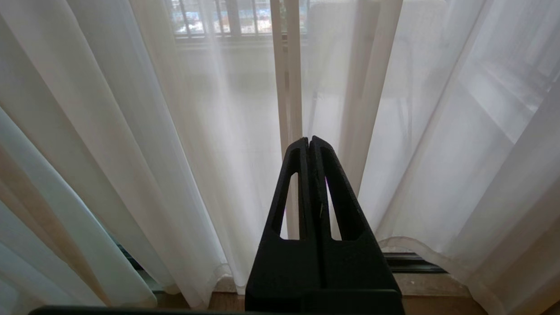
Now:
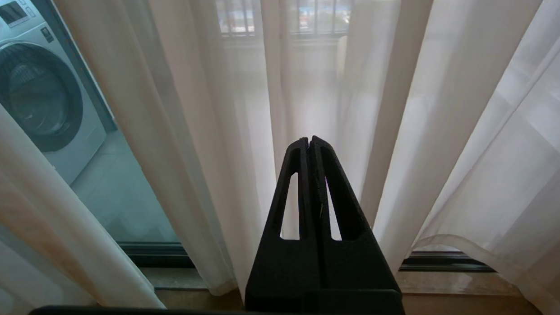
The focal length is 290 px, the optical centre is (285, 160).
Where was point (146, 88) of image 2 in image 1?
[34, 91]
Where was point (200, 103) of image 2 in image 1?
[91, 107]
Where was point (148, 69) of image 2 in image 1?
[32, 73]
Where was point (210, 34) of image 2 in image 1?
[88, 38]
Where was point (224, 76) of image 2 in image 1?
[111, 80]
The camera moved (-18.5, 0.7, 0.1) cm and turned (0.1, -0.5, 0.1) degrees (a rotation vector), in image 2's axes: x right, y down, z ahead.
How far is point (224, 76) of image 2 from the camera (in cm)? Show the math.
In image 1: (111, 80)
Lens distortion: small
With the camera's turn undone = (111, 80) rotated by (-0.1, 0.5, -0.1) degrees = (114, 81)
Disparity in x = 114 − 224 = -110 px
Pixels from centre = 114 − 285 = -171 px
Depth = (focal length × move right − pixels from centre × move ahead) ÷ disparity = (290 × (-18.5) − (-171) × 0.1) ÷ (-110) = (-5365 − (-17.1)) ÷ (-110) = -5347.9 ÷ (-110) = 48.6 cm
